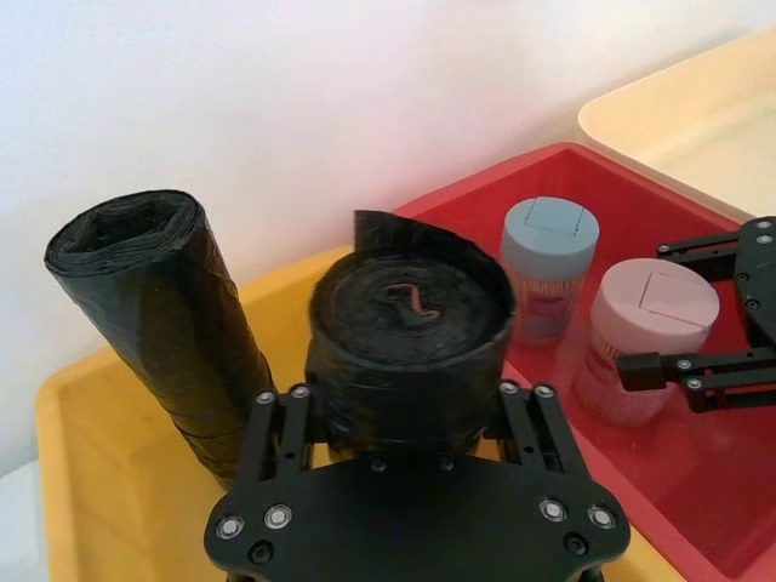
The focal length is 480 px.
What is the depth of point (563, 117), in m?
0.387
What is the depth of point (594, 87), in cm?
39.1
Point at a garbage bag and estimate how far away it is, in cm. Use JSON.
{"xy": [406, 327], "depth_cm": 11.6}
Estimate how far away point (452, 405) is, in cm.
11.6
